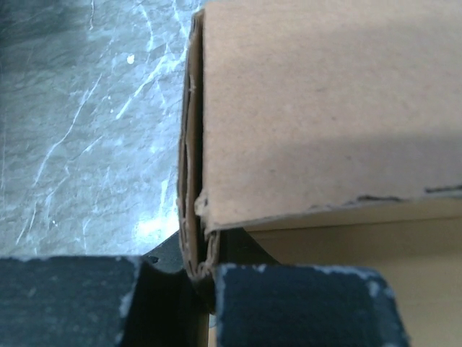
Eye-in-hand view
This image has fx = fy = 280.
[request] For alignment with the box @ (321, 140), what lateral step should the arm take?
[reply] 1.1 inches to the right
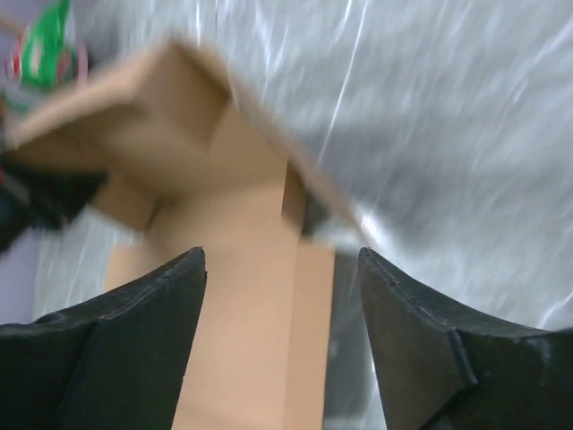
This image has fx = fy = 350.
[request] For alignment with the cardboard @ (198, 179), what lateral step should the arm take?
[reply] 4.0 inches to the left
